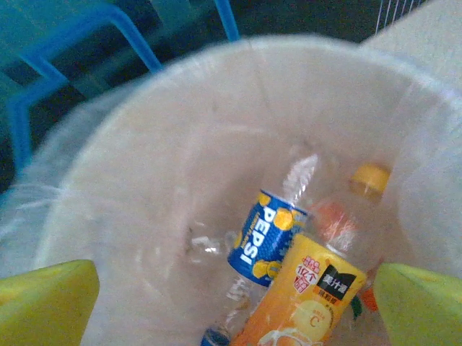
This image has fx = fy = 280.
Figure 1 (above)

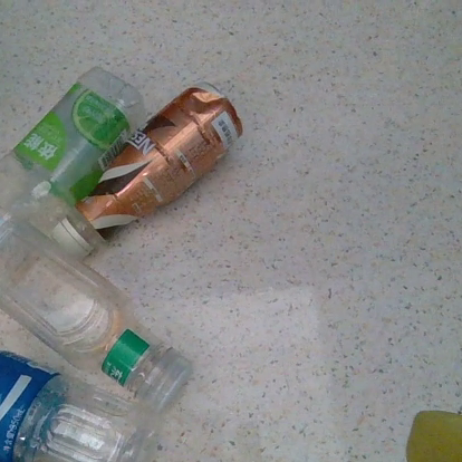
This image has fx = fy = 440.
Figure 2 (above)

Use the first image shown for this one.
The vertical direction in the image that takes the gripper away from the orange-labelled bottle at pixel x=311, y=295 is up.
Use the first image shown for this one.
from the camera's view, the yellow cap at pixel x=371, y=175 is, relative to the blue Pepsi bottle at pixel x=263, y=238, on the right.
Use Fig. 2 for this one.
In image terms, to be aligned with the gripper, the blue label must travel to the right.
